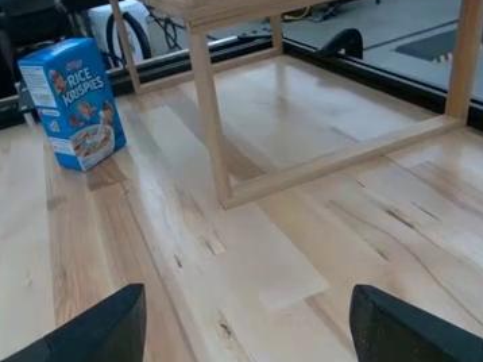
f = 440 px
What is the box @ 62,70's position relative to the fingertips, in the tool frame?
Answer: 15.7 cm left, 5.3 cm up and 36.7 cm forward
